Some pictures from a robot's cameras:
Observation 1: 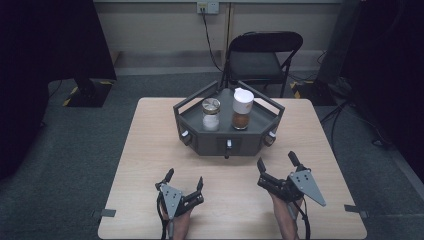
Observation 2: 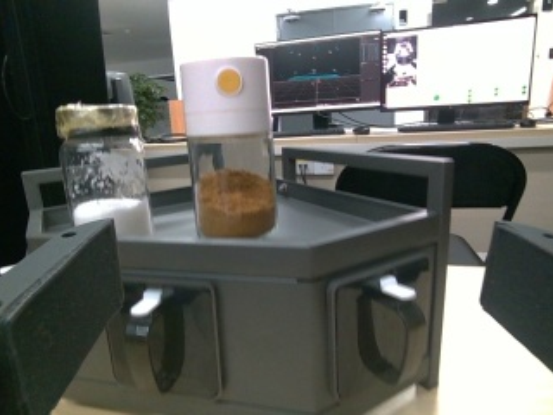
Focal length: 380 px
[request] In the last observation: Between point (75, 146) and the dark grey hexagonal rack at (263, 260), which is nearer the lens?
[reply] The dark grey hexagonal rack at (263, 260)
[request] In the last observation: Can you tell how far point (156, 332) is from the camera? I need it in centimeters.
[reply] 19.5 centimetres
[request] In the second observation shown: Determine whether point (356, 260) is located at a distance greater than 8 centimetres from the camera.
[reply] Yep
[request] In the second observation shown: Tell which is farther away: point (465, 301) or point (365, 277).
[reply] Point (465, 301)
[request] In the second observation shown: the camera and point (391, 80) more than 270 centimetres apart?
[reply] Nope
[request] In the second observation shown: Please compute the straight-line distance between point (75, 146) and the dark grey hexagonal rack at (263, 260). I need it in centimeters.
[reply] 16.0 centimetres
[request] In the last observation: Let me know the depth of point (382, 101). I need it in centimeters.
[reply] 177.8 centimetres
